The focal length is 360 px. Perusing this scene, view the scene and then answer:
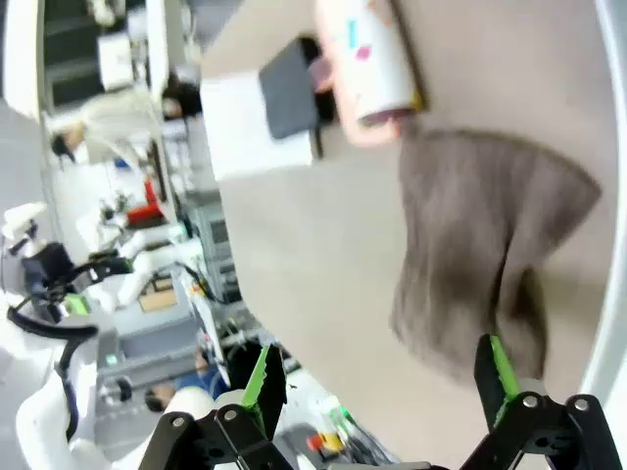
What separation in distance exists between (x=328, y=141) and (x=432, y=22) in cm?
16.5

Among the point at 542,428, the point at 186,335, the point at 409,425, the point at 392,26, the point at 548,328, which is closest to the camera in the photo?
the point at 542,428

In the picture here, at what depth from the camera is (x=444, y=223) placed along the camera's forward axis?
20.5 cm

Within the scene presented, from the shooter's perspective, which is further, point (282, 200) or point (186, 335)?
point (186, 335)

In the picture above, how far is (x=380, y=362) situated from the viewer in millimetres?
356

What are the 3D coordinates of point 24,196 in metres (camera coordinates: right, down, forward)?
(-3.511, -0.611, 3.408)

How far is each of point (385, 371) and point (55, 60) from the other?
20.353ft

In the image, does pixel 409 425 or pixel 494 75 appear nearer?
pixel 494 75

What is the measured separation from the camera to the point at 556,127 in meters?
0.14

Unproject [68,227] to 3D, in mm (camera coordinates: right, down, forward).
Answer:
(-3765, -281, 4723)

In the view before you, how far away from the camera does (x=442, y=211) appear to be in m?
0.21

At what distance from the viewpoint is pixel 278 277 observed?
1.844ft

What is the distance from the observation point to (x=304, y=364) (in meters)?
0.57

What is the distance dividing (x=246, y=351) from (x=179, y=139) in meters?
4.37

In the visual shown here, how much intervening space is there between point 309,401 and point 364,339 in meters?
0.41

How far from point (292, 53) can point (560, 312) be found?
0.951ft

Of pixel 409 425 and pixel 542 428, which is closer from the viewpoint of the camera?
pixel 542 428

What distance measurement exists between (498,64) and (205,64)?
0.63 meters

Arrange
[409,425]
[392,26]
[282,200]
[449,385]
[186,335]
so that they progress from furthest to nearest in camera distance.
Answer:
[186,335]
[282,200]
[409,425]
[449,385]
[392,26]

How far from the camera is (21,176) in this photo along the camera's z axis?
333.6cm

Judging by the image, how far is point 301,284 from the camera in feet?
1.59

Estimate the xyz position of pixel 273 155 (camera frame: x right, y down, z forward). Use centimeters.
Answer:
(-3.6, -9.2, 35.6)

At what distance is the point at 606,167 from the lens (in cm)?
12.3
